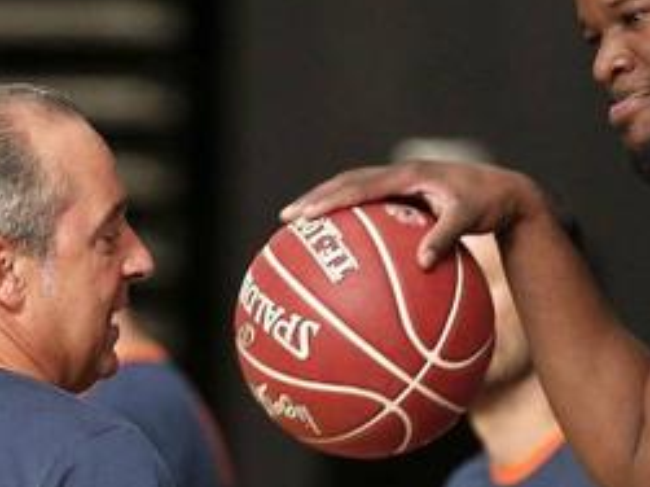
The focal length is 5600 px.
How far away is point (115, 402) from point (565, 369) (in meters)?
3.00

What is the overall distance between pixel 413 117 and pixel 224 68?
82 cm

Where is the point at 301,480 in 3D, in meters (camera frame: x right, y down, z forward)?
(-0.08, 0.79, 18.57)

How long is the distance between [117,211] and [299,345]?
101 centimetres

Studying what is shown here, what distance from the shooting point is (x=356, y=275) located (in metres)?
7.56

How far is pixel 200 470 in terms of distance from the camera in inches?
434

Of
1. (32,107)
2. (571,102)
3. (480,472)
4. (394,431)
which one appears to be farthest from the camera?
(571,102)

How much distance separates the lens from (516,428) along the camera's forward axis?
30.6 ft

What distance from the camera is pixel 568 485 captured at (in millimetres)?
9056

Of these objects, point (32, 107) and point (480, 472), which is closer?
point (32, 107)

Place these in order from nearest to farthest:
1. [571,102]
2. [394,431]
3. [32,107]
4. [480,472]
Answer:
[32,107], [394,431], [480,472], [571,102]

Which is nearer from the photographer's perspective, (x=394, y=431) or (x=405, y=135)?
(x=394, y=431)

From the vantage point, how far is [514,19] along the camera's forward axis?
60.8 ft

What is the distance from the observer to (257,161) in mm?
18545

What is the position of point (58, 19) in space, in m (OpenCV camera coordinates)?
(-0.91, -0.77, 19.23)

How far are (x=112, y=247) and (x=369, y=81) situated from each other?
1203cm

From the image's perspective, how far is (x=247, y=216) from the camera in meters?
18.6

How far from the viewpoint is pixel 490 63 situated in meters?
18.6

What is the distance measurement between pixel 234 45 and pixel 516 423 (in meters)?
9.64

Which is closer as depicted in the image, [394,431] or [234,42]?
[394,431]

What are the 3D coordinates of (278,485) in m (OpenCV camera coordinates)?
(-0.15, 0.80, 18.60)

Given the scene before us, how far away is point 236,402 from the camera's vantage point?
18702 mm

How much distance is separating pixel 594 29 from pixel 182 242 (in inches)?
464
